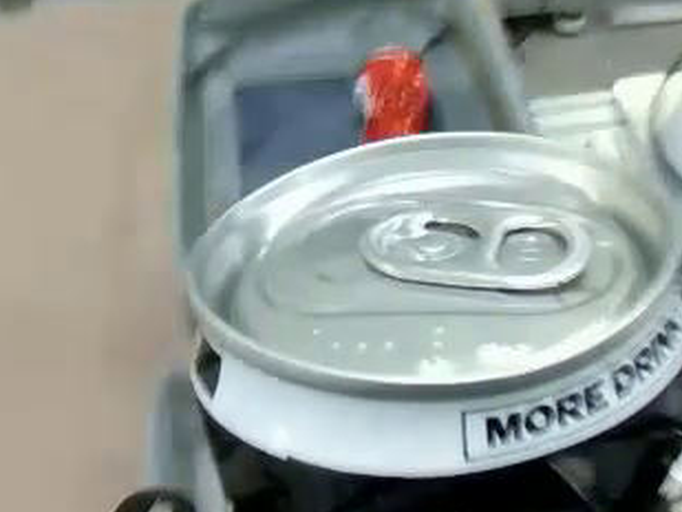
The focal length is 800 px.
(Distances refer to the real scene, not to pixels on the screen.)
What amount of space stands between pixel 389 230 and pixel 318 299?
0.017m

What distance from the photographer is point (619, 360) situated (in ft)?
0.314

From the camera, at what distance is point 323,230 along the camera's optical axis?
0.121 m

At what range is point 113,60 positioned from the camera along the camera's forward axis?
2.225ft

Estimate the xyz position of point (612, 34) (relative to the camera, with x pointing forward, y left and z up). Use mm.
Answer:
(1989, -726, 582)

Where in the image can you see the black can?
(433, 400)

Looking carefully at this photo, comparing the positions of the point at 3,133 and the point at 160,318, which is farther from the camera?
the point at 3,133

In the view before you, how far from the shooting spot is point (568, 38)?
6.543 feet

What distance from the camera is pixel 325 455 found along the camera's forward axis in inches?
3.65

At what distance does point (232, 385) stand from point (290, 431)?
0.011 meters

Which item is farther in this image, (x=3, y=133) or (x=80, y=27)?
(x=80, y=27)

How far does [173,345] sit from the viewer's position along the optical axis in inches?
20.07

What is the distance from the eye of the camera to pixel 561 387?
9.3cm

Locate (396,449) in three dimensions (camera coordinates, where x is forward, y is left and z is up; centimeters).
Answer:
(9.1, -0.6, -2.2)

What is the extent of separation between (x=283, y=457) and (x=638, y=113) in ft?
2.483

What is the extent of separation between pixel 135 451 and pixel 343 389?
0.408m

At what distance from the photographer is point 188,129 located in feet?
1.766

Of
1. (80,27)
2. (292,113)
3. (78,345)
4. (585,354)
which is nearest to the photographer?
(585,354)
